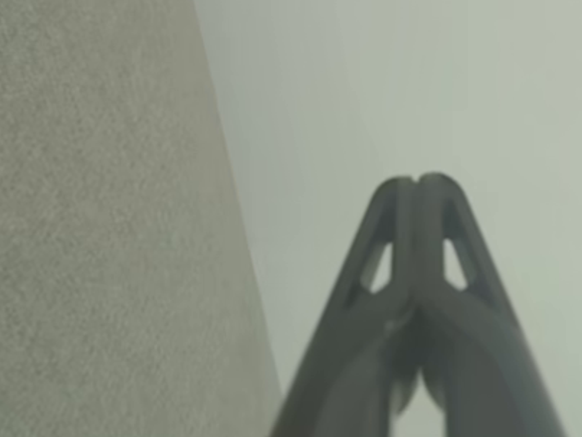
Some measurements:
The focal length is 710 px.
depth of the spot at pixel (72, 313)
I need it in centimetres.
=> 27.7 centimetres
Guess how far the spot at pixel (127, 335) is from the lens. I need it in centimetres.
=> 31.8 centimetres
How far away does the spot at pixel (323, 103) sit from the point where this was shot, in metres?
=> 0.691 metres
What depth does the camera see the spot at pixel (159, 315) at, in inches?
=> 13.7 inches
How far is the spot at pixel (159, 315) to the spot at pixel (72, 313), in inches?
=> 2.9 inches
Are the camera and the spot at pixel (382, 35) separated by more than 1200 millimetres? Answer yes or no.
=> no
